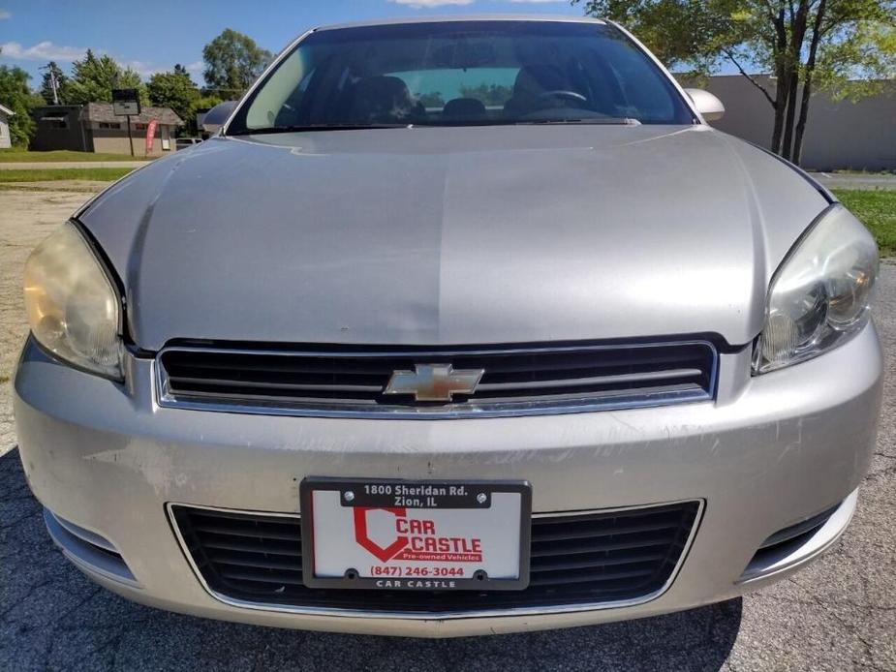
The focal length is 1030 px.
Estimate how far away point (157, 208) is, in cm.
205.3
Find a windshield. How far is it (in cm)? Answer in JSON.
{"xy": [460, 78], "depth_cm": 299.4}
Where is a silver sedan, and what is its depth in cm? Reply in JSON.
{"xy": [450, 349], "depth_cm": 173.4}
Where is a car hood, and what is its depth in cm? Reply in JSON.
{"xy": [450, 236], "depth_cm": 185.5}
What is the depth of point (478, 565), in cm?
174.3
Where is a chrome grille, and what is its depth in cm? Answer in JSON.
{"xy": [490, 396], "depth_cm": 174.5}
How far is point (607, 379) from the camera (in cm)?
175.7
